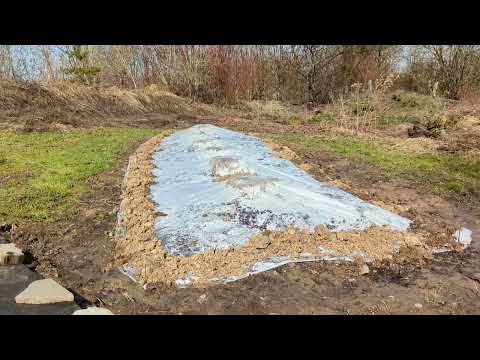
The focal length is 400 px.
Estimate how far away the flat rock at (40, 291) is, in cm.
254.3
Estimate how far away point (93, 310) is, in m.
2.37
